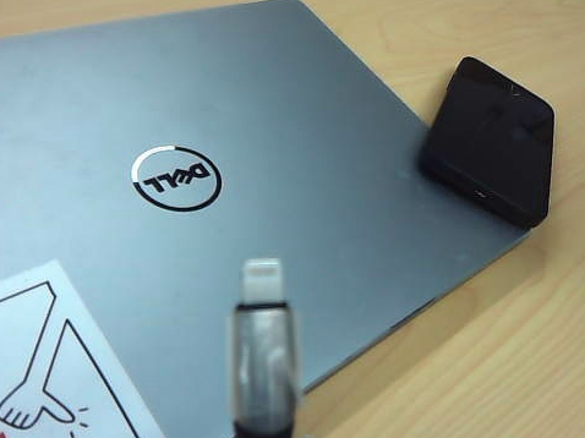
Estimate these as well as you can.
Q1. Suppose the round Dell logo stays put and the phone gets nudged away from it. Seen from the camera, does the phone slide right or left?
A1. right

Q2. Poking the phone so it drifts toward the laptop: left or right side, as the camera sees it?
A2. right

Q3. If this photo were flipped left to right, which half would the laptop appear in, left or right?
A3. right

